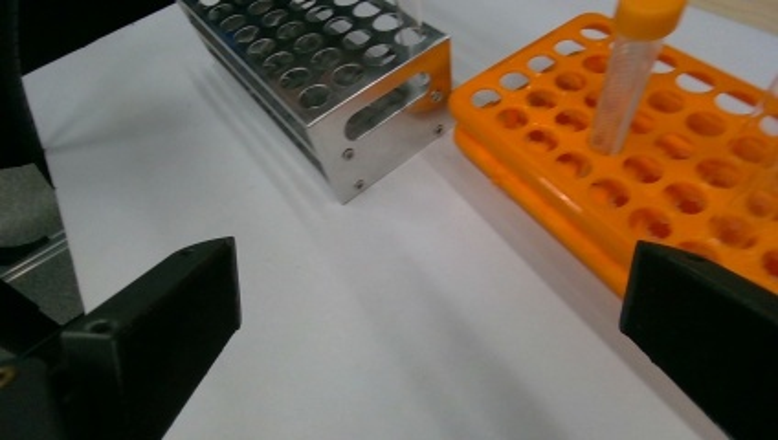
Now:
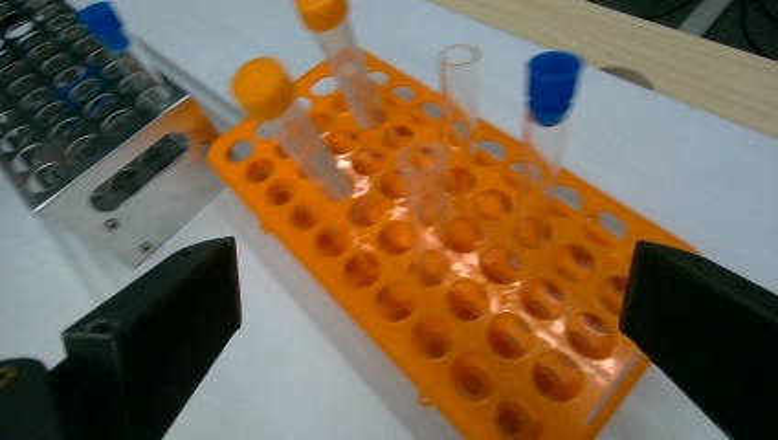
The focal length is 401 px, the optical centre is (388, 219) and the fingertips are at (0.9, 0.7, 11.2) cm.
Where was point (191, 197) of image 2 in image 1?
[407, 143]
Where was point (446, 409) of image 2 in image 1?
out of view
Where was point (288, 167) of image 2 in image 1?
[544, 119]
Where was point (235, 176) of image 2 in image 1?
[484, 121]
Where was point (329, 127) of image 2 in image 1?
[583, 86]
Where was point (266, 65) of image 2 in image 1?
out of view
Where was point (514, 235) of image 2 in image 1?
out of view
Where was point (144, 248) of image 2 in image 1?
[358, 185]
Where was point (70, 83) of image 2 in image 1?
[323, 18]
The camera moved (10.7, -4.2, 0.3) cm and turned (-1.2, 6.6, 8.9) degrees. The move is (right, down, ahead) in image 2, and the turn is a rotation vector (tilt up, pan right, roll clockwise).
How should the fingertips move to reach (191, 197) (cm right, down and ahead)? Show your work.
In image 1: (407, 143)
Lens distortion: small
With the camera's turn undone = (407, 143) rotated by (1.2, -6.6, -8.9) degrees = (348, 136)
Disparity in x = 348 - 191 = 157 px
Pixels from centre = 348 - 388 = -40 px
Depth = (focal length * move right - pixels from centre * move ahead) / disparity = (401 * 10.7 - (-40) * 0.3) / 157 = (4290.7 - (-12)) / 157 = 4302.7 / 157 = 27.4 cm
Right of the camera ≈ -13.6 cm
Down from the camera ≈ -1.6 cm
Offset = (right, down, depth) - fingertips = (-13.6, -1.6, 27.4) - (0.9, 0.7, 11.2) = (-14.5, -2.3, 16.2) cm
Would closing now pinch that exact spot? no
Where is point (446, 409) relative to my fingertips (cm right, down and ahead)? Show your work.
In image 1: out of view, so can't triangulate
Depth by eye ≈ 15.3 cm
Right of the camera = (x - centre x) * depth / focal length = (446 - 388) * 15.3 / 401 = 2.2 cm
Down from the camera = (y - centre y) * depth / focal length = (409 - 219) * 15.3 / 401 = 7.2 cm
Offset = (right, down, depth) - fingertips = (2.2, 7.2, 15.3) - (0.9, 0.7, 11.2) = (1.3, 6.5, 4.1) cm
Would closing now pinch that exact spot? no
